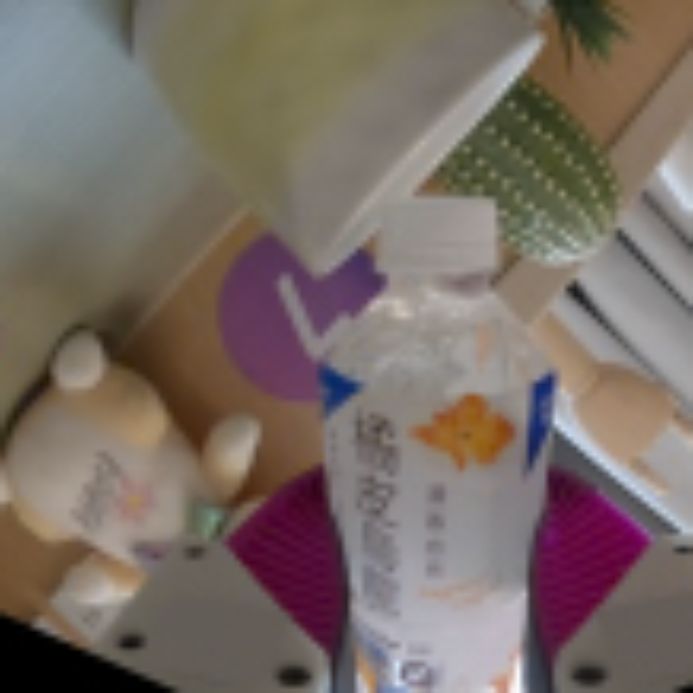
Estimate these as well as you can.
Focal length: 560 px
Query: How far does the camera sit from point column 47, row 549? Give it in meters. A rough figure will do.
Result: It's 0.38 m away.
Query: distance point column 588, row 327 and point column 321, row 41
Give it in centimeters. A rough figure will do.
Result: It's about 66 cm.
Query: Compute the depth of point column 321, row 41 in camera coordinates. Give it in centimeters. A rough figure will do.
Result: The camera is 10 cm from point column 321, row 41.
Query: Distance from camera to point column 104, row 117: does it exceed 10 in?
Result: no
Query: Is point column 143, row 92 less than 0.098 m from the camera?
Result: no
